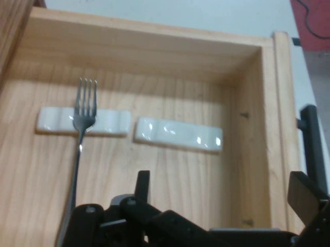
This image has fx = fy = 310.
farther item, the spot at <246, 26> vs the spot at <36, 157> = spot at <246, 26>
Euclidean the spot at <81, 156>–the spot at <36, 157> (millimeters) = 51
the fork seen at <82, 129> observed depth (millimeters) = 378
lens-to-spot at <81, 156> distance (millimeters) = 377
